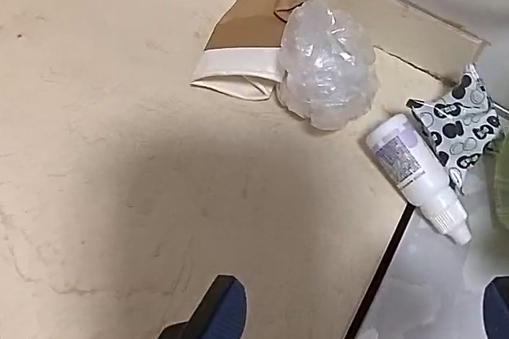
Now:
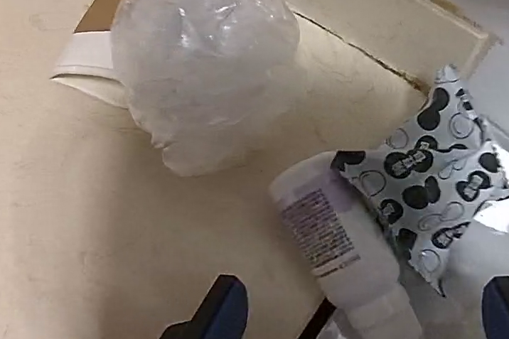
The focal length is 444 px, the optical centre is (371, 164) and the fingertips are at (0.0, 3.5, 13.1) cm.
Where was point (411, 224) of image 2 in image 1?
[446, 148]
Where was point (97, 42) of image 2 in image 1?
[232, 55]
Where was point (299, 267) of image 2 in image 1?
[390, 184]
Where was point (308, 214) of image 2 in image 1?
[392, 151]
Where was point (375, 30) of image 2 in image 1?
[408, 41]
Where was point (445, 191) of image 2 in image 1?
[466, 131]
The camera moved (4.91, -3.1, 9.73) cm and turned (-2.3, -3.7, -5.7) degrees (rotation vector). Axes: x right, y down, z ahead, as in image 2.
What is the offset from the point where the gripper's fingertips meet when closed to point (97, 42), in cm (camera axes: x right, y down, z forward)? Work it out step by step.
Same point in image 1: (232, 55)
Lens distortion: too large to triangulate
Depth by eye ≈ 15.0 cm
Right of the camera ≈ -11.2 cm
Down from the camera ≈ -5.0 cm
From the fingertips = (right, down, depth) - fingertips = (-11.2, -5.0, 15.0) - (0.0, 3.5, 13.1) = (-11.2, -8.5, 1.9) cm
Would the fingertips close on that exact spot? no
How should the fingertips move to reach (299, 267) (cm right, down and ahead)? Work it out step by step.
Same point in image 1: (390, 184)
Lens distortion: small
With the camera's turn undone = (390, 184) rotated by (2.3, 3.7, 5.7) degrees = (418, 169)
Parallax in x = 418 - 299 = 119 px
Pixels from centre = 418 - 371 = 47 px
Depth = (focal length · move right - pixels from centre · move ahead) / parallax = (444 · 4.91 - 47 · 9.73) / 119 = (2180.04 - 457.31) / 119 = 1722.73 / 119 = 14.5 cm
Right of the camera = (x - centre x) · depth / focal length = (299 - 371) · 14.5 / 444 = -2.4 cm
Down from the camera = (y - centre y) · depth / focal length = (267 - 164) · 14.5 / 444 = 3.4 cm
From the fingertips = (right, down, depth) - fingertips = (-2.4, 3.4, 14.5) - (0.0, 3.5, 13.1) = (-2.4, -0.1, 1.4) cm
Would the fingertips close on that exact spot? maybe
